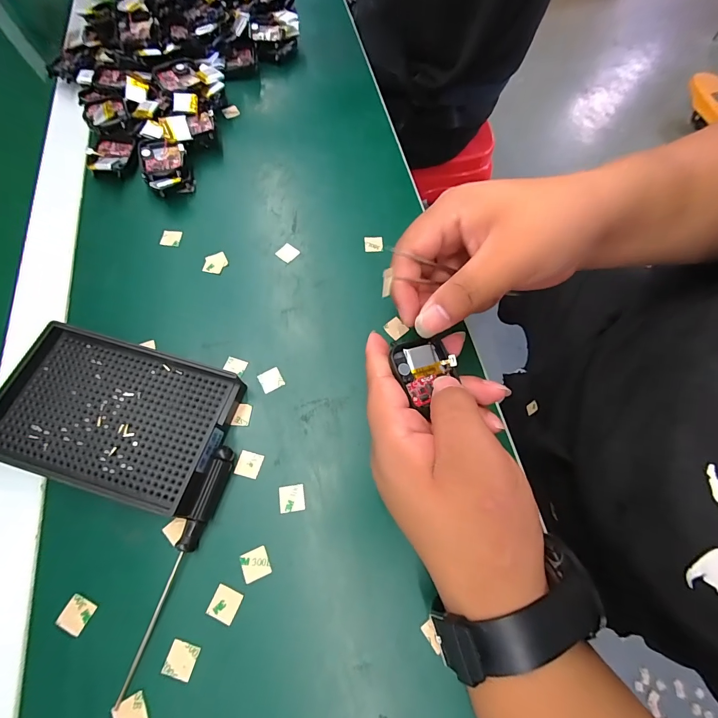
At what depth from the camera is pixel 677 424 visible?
0.22 metres

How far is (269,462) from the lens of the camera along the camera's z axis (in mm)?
236

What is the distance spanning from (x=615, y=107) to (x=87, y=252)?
80.75 inches

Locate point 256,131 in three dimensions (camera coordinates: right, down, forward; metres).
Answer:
(-0.104, -0.232, 0.369)

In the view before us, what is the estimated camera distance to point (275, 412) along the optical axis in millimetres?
248

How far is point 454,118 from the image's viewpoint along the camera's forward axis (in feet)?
2.17

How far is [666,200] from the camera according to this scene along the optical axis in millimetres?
220

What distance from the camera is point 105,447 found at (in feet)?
0.73

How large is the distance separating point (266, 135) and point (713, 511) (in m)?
0.45

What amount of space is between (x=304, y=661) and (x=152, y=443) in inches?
5.97

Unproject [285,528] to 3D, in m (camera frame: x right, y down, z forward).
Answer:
(-0.045, 0.104, 0.220)

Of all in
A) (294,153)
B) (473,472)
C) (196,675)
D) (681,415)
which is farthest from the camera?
(294,153)

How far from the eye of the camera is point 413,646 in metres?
0.20

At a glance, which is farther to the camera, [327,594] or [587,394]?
[587,394]

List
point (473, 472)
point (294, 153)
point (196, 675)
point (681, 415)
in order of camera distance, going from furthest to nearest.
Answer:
point (294, 153)
point (681, 415)
point (196, 675)
point (473, 472)

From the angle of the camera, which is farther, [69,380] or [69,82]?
[69,82]

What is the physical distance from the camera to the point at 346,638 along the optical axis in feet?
0.66

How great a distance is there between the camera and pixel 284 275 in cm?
29.5

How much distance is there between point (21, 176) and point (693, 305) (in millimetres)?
1642

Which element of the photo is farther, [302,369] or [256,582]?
[302,369]

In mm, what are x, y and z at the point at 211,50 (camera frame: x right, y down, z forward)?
(-156, -326, 382)

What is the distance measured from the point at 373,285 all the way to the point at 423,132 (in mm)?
539

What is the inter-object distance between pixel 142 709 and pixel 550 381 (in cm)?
46.7
